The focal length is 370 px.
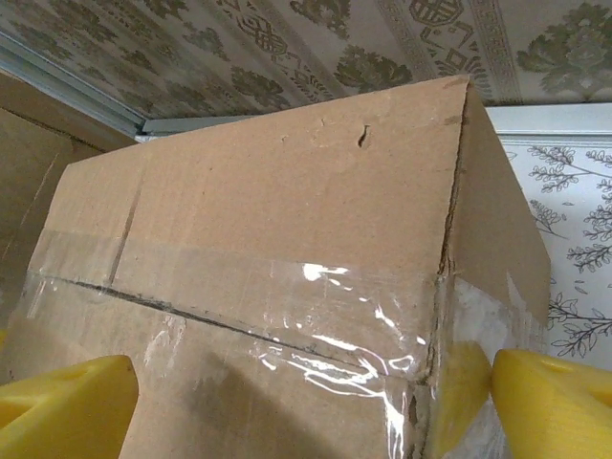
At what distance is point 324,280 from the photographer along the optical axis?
0.288 ft

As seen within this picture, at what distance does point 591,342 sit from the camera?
0.184 metres

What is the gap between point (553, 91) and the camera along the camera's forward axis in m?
0.240

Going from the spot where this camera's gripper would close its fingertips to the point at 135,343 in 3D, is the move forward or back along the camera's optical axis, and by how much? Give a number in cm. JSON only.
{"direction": "forward", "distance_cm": 3.3}

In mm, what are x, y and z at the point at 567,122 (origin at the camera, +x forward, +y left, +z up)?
(231, -162, 67)

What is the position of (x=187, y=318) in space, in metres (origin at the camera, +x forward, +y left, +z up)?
(0.113, 0.037, -0.027)

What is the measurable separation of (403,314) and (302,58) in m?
0.286

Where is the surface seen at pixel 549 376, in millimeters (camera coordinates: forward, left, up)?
(77, -50, -31)

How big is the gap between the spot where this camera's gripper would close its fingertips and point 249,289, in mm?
27

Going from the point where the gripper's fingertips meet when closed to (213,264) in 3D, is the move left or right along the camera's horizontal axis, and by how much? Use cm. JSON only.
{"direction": "left", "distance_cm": 3.0}

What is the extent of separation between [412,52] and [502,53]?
0.057 m

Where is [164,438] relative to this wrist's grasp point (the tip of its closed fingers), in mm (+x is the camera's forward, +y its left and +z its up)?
(11, 42, -23)

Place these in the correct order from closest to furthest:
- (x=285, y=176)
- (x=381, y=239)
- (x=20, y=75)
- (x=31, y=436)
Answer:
(x=31, y=436)
(x=381, y=239)
(x=285, y=176)
(x=20, y=75)

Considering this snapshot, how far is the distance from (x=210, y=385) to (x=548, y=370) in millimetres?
81

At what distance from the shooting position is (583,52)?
0.205 m

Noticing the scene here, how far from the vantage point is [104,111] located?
0.613 metres

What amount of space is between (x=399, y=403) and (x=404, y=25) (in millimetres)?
235

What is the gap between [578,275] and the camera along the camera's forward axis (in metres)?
0.196

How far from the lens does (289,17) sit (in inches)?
10.52

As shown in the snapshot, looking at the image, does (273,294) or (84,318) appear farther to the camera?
(84,318)

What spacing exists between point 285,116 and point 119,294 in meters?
0.093

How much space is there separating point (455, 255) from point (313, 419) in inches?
1.79

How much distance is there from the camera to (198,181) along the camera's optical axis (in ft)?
0.435

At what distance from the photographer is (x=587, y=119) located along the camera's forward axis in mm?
226

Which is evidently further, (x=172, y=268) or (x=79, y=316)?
(x=79, y=316)

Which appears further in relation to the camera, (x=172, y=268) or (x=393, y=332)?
(x=172, y=268)

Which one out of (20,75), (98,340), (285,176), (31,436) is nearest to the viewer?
(31,436)
